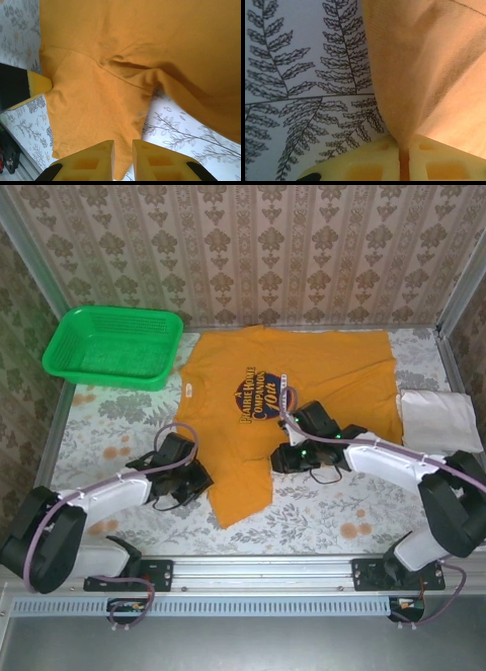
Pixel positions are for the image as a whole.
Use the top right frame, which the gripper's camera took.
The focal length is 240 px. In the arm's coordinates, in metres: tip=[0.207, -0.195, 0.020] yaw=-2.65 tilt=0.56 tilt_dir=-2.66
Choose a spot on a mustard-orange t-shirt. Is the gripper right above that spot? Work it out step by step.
Mustard-orange t-shirt: pixel (478, 30)
Where the gripper would land: (396, 135)
Error right in the image ≈ 0.036 m
Error up in the image ≈ 0.038 m
Image right, in the arm's axes = (cos(yaw), sin(yaw)) = (cos(-2.65), sin(-2.65)) = (-0.882, -0.472)
Image up, in the arm's axes = (-sin(yaw), cos(yaw)) = (0.472, -0.882)
Move = error right · image right + error up · image up = 0.036 · (-0.882, -0.472) + 0.038 · (0.472, -0.882) = (-0.014, -0.051) m
New position = tip + move = (0.207, -0.195) + (-0.014, -0.051) = (0.193, -0.246) m
Distance to move = √((-0.014)² + (-0.051)²) = 0.053 m
Lined up (within 0.02 m)? 0.053 ≥ 0.02, so no
